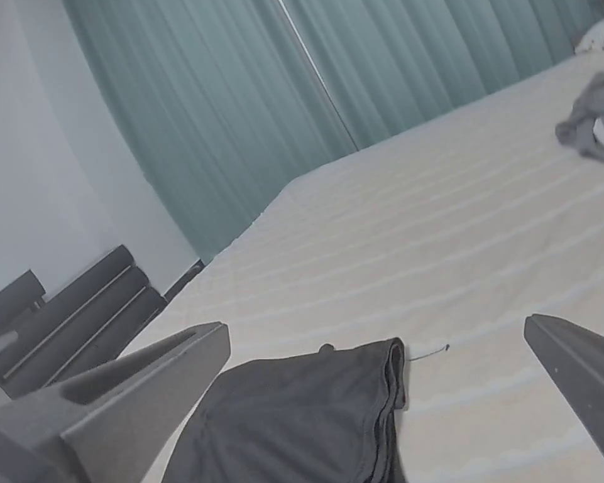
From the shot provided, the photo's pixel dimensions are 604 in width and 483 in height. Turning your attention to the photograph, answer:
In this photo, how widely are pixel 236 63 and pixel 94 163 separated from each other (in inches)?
50.07

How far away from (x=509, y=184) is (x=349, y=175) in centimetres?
72.1

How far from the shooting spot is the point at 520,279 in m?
0.351

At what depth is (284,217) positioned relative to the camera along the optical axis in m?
1.165

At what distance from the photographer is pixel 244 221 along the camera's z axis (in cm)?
234.6

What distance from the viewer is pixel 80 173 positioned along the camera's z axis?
207.1 centimetres

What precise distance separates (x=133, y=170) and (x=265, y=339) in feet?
7.576

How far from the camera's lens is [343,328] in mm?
486

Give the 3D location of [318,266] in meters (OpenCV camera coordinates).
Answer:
(0.033, 0.053, 0.693)

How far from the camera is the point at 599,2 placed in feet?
2.947

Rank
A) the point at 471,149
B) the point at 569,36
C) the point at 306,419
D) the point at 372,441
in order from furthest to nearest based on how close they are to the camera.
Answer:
the point at 569,36 > the point at 471,149 > the point at 306,419 > the point at 372,441

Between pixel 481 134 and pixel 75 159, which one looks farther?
pixel 75 159

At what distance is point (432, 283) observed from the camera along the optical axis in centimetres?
45.0

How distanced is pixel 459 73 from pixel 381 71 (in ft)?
1.359

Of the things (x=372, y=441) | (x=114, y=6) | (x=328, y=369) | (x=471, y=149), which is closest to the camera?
(x=372, y=441)

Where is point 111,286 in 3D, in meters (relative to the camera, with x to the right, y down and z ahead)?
(-1.289, 0.345, 2.156)

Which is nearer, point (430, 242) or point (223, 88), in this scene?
point (430, 242)

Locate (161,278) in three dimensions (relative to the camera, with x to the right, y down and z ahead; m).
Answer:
(-1.043, 0.298, 2.439)

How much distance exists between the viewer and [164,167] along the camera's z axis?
2.361m

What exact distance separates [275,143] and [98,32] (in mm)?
1689

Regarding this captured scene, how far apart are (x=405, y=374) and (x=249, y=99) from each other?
182.2 cm

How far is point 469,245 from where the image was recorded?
46.4 centimetres
